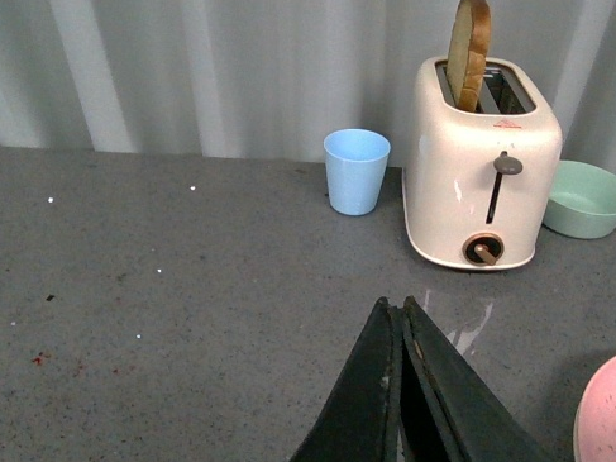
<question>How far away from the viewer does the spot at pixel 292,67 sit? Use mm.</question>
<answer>Its depth is about 650 mm.</answer>
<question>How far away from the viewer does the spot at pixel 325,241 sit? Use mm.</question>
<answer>Its depth is about 571 mm.</answer>
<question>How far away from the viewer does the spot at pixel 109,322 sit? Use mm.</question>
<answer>Its depth is about 477 mm.</answer>
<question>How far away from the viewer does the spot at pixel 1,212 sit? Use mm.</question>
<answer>Its depth is about 628 mm.</answer>
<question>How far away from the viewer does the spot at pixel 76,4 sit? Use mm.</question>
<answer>Its depth is about 609 mm.</answer>
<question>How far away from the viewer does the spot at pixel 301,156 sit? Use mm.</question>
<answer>Its depth is about 726 mm.</answer>
